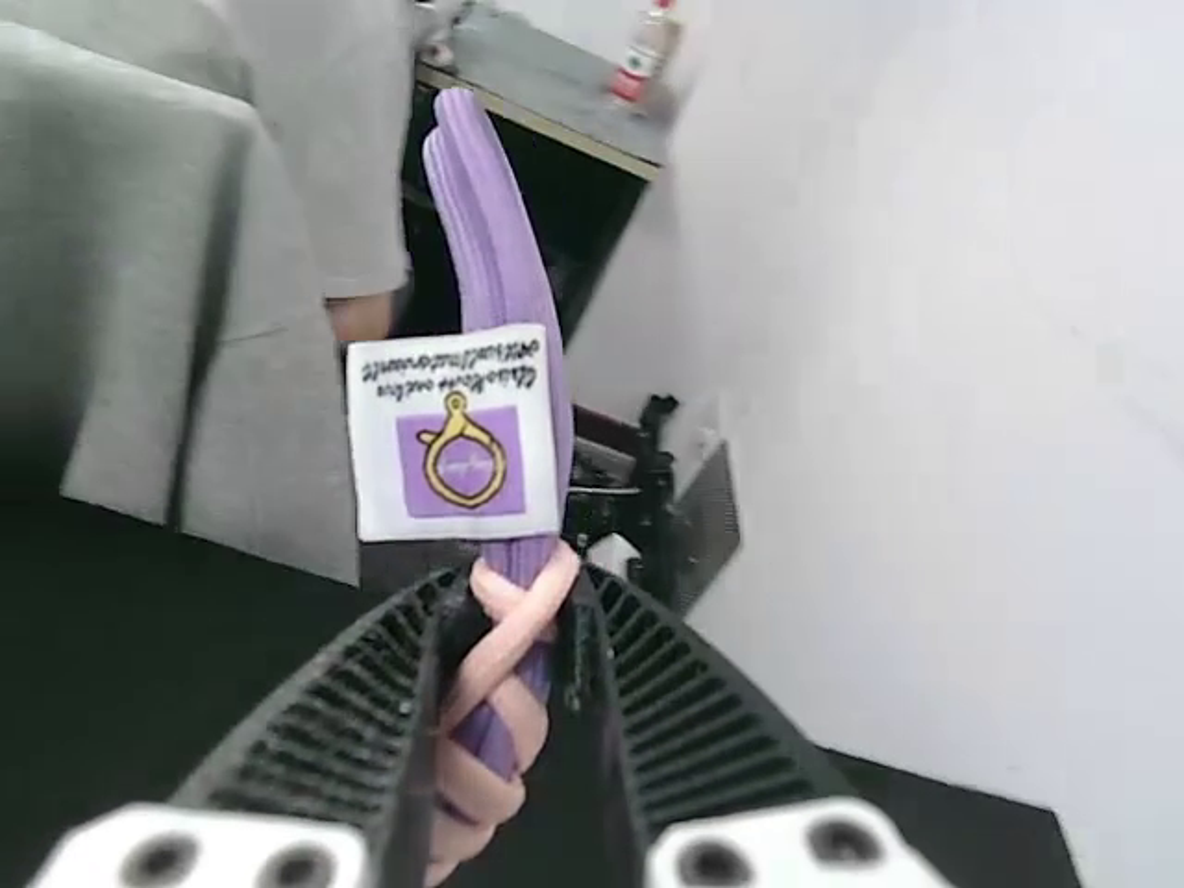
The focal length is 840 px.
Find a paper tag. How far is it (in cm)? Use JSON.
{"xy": [450, 411], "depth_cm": 12.2}
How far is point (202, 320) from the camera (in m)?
0.519
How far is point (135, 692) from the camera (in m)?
0.423
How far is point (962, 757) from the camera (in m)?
0.649
